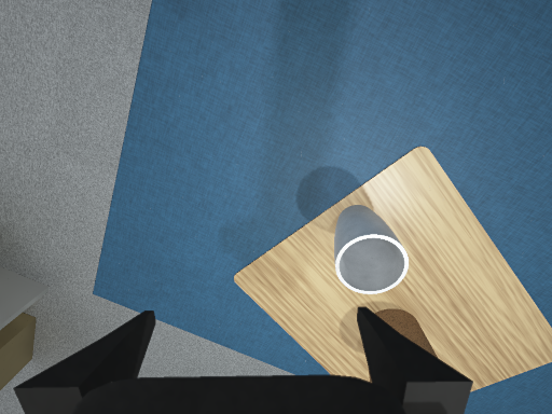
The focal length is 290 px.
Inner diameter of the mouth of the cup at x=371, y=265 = 6.1 centimeters
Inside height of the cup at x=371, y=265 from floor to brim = 8.9 centimeters
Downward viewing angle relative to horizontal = 66°
